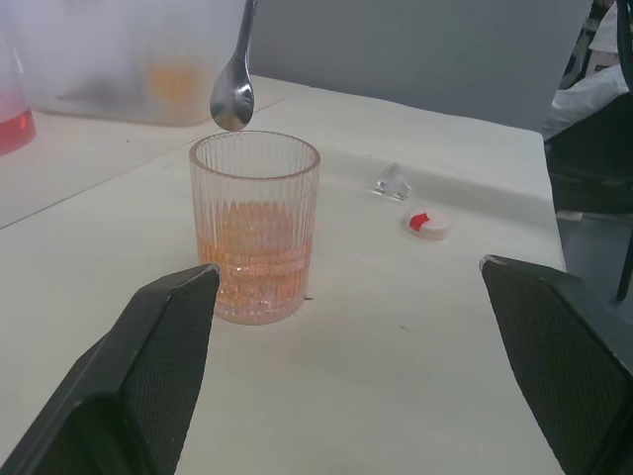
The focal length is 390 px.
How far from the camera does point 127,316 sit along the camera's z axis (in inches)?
2.72

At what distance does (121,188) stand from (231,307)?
0.20 meters

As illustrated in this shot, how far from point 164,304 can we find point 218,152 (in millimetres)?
168

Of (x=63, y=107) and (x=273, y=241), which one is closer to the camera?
(x=273, y=241)

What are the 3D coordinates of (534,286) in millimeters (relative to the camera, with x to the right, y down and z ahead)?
(45, 11, 80)

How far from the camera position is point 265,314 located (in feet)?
0.76

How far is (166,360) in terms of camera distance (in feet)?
0.23

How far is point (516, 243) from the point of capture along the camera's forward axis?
1.098ft

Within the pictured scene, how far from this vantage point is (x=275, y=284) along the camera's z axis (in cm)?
22.1

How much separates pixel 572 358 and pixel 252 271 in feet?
0.55

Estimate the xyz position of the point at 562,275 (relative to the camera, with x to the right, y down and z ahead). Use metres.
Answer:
(0.050, 0.008, 0.079)

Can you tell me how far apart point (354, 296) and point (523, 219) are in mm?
214

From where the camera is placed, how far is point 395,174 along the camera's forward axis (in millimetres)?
401

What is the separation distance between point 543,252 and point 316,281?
200 millimetres

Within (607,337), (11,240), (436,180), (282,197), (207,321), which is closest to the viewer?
(607,337)

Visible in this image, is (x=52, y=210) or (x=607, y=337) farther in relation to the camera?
(x=52, y=210)

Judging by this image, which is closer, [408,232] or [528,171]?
[408,232]

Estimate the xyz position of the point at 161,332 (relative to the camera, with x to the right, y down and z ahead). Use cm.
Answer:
(-2.7, 1.7, 6.8)

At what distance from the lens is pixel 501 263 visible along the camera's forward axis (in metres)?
0.09

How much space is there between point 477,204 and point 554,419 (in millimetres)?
345

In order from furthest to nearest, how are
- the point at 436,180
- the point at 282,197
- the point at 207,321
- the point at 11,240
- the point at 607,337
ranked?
the point at 436,180 > the point at 11,240 > the point at 282,197 > the point at 207,321 > the point at 607,337

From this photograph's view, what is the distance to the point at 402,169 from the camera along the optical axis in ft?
1.46

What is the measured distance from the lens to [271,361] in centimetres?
21.2
